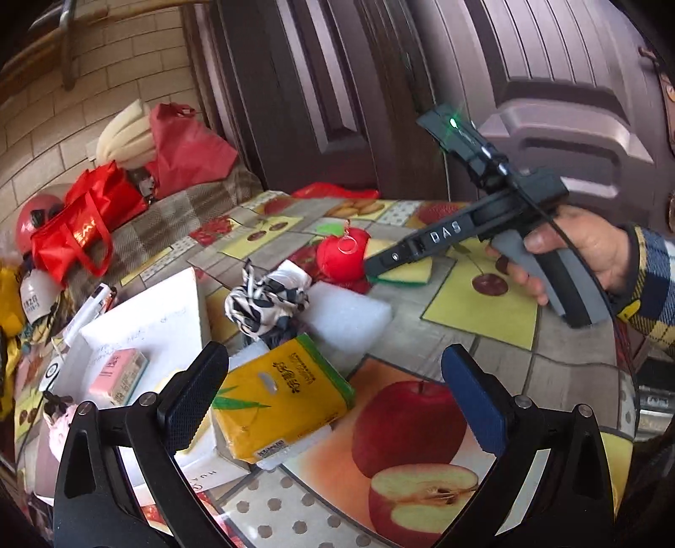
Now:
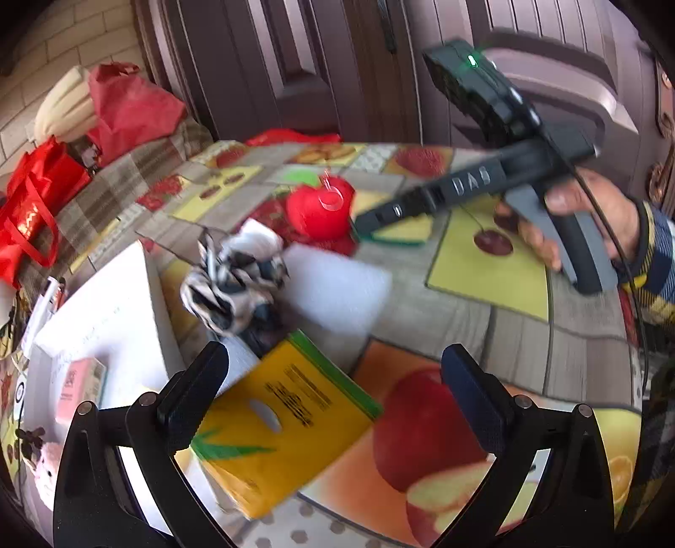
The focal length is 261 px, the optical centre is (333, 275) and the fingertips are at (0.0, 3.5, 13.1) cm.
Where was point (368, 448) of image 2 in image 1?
[349, 436]
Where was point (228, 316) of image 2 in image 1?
[257, 322]
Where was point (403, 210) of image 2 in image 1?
[398, 255]
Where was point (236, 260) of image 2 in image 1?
[270, 285]
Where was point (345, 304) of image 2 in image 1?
[349, 327]
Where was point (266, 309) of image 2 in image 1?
[286, 321]
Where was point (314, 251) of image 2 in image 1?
[333, 288]
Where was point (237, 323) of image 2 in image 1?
[263, 328]
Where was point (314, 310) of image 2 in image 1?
[325, 330]
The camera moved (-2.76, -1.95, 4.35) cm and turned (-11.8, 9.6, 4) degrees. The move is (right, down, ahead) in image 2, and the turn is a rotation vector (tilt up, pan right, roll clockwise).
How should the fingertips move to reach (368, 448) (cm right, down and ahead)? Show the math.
Same point in image 1: (349, 436)
Lens distortion: large, but it has little effect on this depth
Corrected for the turn = (349, 436) rotated by (11.8, -9.6, -4) degrees = (314, 369)
Parallax in y = 369 - 448 = -79 px
Pixels from centre = 369 - 275 = 94 px
Depth = (focal length × move down - pixels from centre × move ahead) / parallax = (261 × (-1.95) - 94 × 4.35) / (-79) = (-508.95 - 408.9) / (-79) = -917.85 / (-79) = 11.6 cm
Right of the camera ≈ 1.9 cm
Down from the camera ≈ 9.2 cm
From the fingertips = (right, down, depth) - fingertips = (1.9, 9.2, 11.6) - (0.0, 3.5, 13.1) = (1.9, 5.7, -1.5) cm
Between the fingers? no
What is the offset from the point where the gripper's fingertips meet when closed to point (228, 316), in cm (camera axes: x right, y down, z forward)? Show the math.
Same point in image 1: (257, 322)
Lens distortion: small
Corrected for the turn = (257, 322) rotated by (11.8, -9.6, -4) degrees = (210, 276)
Parallax in y = 276 - 316 = -40 px
Pixels from centre = 276 - 275 = 1 px
Depth = (focal length × move down - pixels from centre × move ahead) / parallax = (261 × (-1.95) - 1 × 4.35) / (-40) = (-508.95 - 4.35) / (-40) = -513.3 / (-40) = 12.8 cm
Right of the camera ≈ -5.5 cm
Down from the camera ≈ 2.1 cm
From the fingertips = (right, down, depth) - fingertips = (-5.5, 2.1, 12.8) - (0.0, 3.5, 13.1) = (-5.5, -1.4, -0.3) cm
Between the fingers? no
